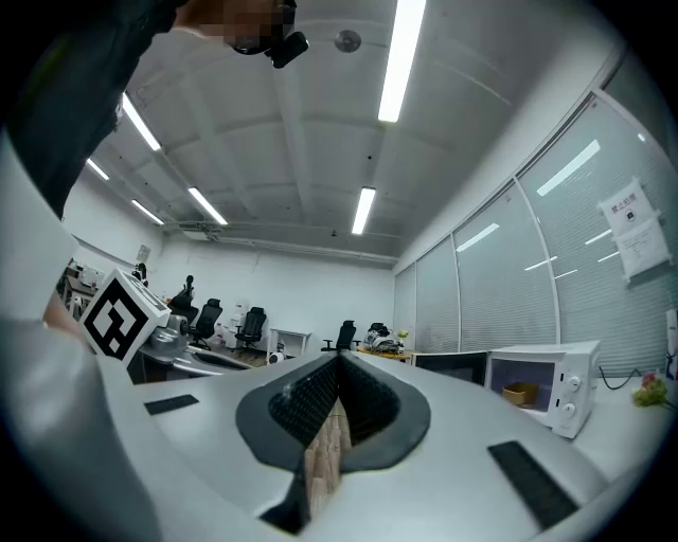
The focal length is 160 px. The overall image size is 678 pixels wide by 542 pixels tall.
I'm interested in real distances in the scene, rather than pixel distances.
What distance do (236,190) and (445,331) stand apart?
14.994 feet

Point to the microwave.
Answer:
(541, 386)

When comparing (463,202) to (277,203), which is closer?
(463,202)

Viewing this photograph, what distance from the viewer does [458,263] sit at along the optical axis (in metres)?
1.693

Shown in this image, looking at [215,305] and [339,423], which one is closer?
[339,423]

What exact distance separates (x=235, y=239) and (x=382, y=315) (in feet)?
13.535

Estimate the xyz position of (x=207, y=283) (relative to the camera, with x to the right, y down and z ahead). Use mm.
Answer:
(-3656, 256, 3721)

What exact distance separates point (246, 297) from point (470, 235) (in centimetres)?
453.3

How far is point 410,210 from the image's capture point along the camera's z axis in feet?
10.301

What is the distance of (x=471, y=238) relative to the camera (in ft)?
4.861

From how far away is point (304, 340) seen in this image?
10.437ft

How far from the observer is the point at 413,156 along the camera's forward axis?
80.20 inches

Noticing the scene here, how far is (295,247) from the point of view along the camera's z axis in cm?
363.7

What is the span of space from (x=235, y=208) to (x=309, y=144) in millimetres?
2821

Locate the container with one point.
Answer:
(519, 394)

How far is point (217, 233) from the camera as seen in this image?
3690 millimetres

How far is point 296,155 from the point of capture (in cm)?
232.1

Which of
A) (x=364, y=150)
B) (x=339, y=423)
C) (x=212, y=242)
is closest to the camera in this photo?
(x=339, y=423)

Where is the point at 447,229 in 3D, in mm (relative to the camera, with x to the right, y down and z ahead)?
(1494, -619, 1942)
